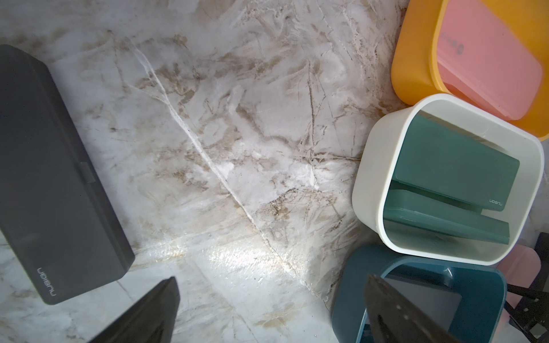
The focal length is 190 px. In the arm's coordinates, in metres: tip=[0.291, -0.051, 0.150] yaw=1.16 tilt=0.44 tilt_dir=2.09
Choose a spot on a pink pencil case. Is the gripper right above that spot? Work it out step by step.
Pink pencil case: pixel (490, 72)
Spot straight below the gripper: (239, 209)
Offset right in the picture ≈ 0.302 m
Offset up in the picture ≈ 0.153 m
Picture right, in the arm's axes = (cos(yaw), sin(yaw)) = (cos(1.16), sin(1.16)) = (0.399, 0.917)
Picture up, in the arm's axes = (-sin(yaw), cos(yaw)) = (-0.917, 0.399)
Move = offset right × picture right + offset up × picture up = 0.302 × (0.399, 0.917) + 0.153 × (-0.917, 0.399) = (-0.020, 0.338) m
Goal = tip + move = (0.291, -0.051) + (-0.020, 0.338) = (0.271, 0.287) m
Distance to move = √((-0.020)² + 0.338²) = 0.339 m
Lined up (within 0.02 m)? 0.339 ≥ 0.02, so no
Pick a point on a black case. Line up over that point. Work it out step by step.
Black case: pixel (60, 225)
Spot straight below the gripper: (239, 209)
Offset right in the picture ≈ -0.155 m
Offset up in the picture ≈ 0.006 m (measured parallel to the ground, though from here the point appears below the landing spot)
Picture right, in the arm's axes = (cos(yaw), sin(yaw)) = (cos(1.16), sin(1.16)) = (0.399, 0.917)
Picture up, in the arm's axes = (-sin(yaw), cos(yaw)) = (-0.917, 0.399)
Move = offset right × picture right + offset up × picture up = -0.155 × (0.399, 0.917) + 0.006 × (-0.917, 0.399) = (-0.067, -0.140) m
Goal = tip + move = (0.291, -0.051) + (-0.067, -0.140) = (0.224, -0.191) m
Distance to move = √((-0.067)² + (-0.140)²) = 0.155 m
Lined up before the move (within 0.02 m)? 0.155 ≥ 0.02, so no
